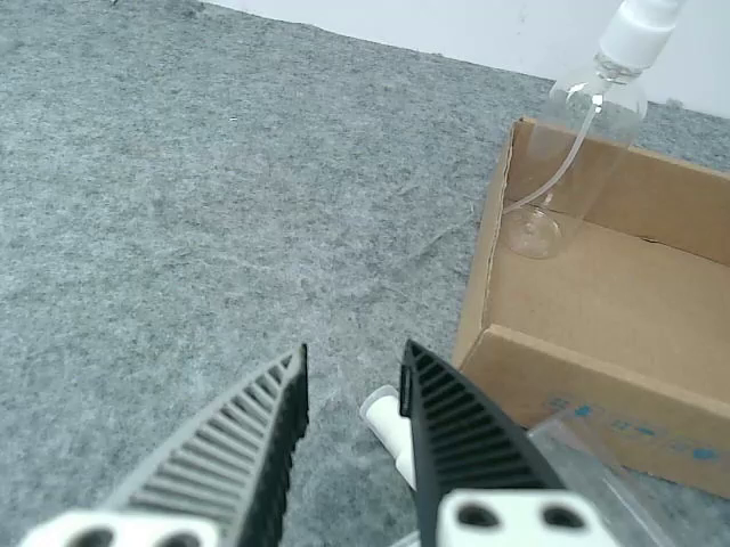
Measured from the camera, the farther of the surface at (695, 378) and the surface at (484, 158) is the surface at (484, 158).
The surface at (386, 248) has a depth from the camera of 28 cm.
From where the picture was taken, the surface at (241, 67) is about 38 cm away.
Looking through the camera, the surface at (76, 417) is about 20 cm away.
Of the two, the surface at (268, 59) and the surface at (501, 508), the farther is the surface at (268, 59).
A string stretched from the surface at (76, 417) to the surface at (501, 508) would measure 18 cm.
